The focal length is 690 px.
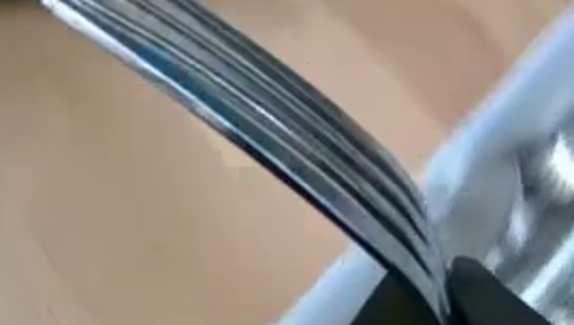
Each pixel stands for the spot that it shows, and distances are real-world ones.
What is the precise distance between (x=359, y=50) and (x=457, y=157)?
0.11 m

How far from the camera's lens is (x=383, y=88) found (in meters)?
0.35

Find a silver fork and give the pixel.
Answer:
(235, 101)

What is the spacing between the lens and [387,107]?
34.8 cm

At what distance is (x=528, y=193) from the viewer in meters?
0.27

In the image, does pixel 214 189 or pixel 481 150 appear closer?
pixel 481 150

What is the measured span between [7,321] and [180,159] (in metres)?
0.11

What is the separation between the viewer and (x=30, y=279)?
1.136 feet

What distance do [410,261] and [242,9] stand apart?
0.32m

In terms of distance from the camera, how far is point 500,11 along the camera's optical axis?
0.36 meters

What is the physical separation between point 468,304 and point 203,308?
25.0 cm

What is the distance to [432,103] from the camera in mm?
344

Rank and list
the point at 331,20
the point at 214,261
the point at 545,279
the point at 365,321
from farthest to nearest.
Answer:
1. the point at 331,20
2. the point at 214,261
3. the point at 545,279
4. the point at 365,321

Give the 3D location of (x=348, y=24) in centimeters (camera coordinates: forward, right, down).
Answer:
(37.6, 3.4, -7.4)

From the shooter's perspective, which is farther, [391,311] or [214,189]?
[214,189]

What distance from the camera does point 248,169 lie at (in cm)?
34.9

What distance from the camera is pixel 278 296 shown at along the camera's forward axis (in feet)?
1.04

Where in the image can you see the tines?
(408, 236)

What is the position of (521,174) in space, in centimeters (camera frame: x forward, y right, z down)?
(27.2, 9.5, 0.5)
